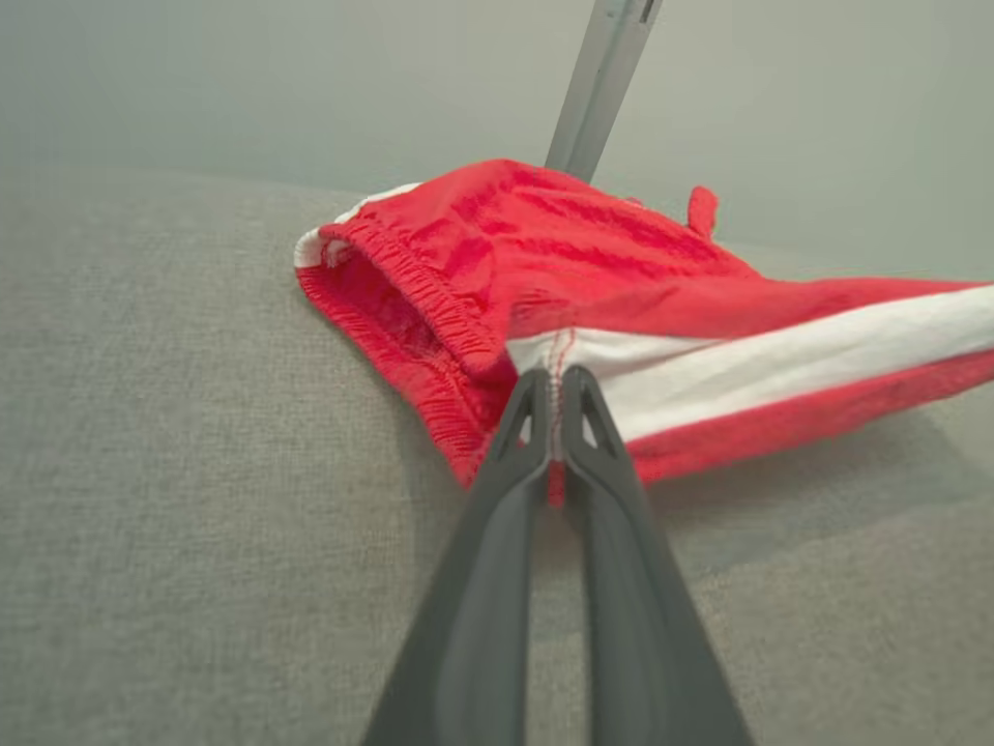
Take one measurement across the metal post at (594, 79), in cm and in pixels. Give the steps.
Physical size ≈ 7.0 cm
Edges: (573, 71), (626, 92)
Apparent size = √((626 - 573)² + (92 - 71)²) = 57 px
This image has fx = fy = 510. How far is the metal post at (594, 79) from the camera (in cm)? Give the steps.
Depth = focal length · physical size / apparent size = 510 · 7.0 / 57 = 62.6 cm
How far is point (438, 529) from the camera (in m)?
0.166
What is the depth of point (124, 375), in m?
0.172
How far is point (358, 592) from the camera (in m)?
0.146
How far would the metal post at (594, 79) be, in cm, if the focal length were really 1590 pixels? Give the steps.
Depth = focal length · physical size / apparent size = 1590 · 7.0 / 57 = 195.3 cm
